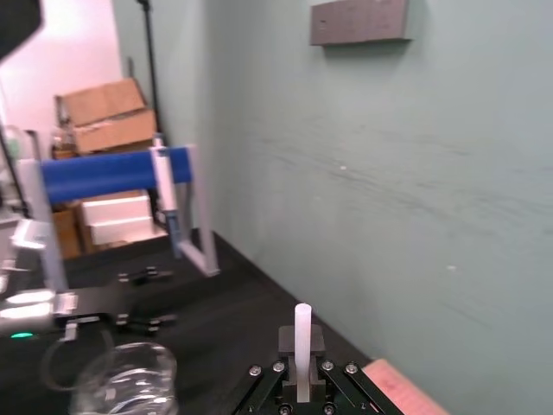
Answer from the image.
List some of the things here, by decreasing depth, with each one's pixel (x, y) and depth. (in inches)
cardboard box: [65, 221]; 79.9 in
cardboard box: [104, 117]; 67.0 in
gray wall-mounted box: [340, 22]; 29.3 in
blue roll: [71, 179]; 22.6 in
pink wooden block: [411, 400]; 16.3 in
clear glass cup: [132, 379]; 15.8 in

